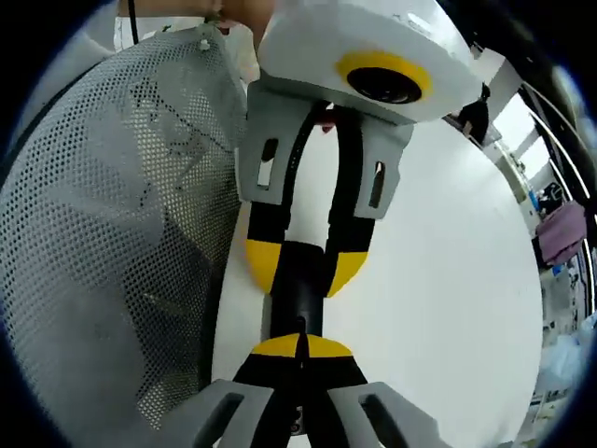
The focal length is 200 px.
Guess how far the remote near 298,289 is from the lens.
14.1 cm.

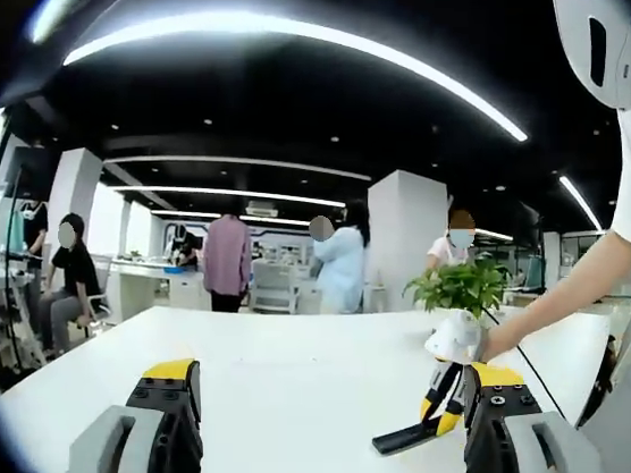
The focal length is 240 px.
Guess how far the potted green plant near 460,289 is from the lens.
65.9 cm.

